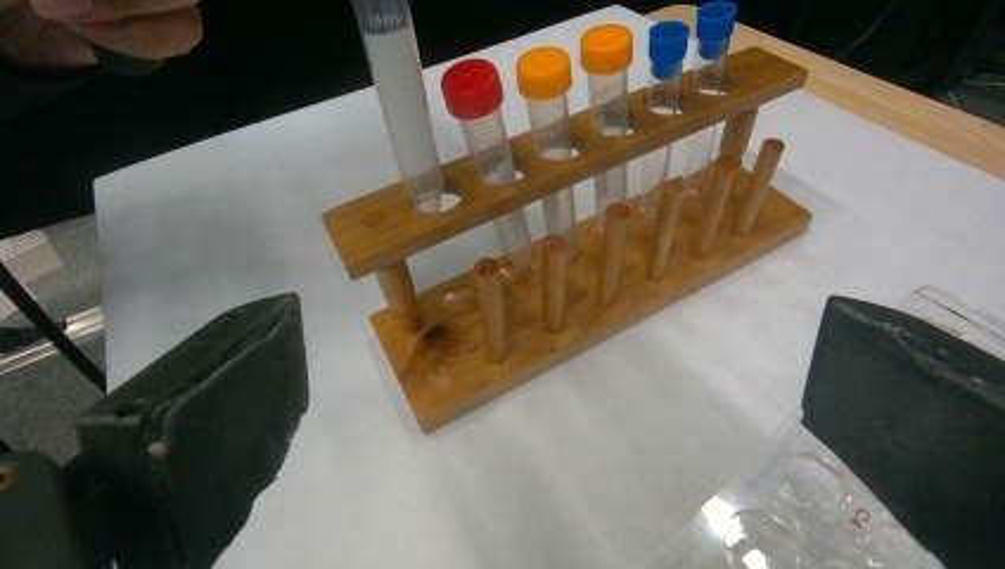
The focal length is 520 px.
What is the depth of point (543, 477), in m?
0.21
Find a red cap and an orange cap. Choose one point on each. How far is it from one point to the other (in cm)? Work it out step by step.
Red cap: at (472, 88), depth: about 17.4 cm
Orange cap: at (605, 41), depth: about 20.0 cm
Offset in the image plane: about 5.8 cm
Depth offset = 20.0 - 17.4 = 2.6 cm
Straight-line distance = sqrt(offset in the image plane^2 + depth offset^2) = sqrt(5.8^2 + 2.6^2) = 6.4 cm
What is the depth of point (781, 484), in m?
0.14
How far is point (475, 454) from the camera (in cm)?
22.4
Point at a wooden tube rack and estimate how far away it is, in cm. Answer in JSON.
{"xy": [456, 373], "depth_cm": 23.5}
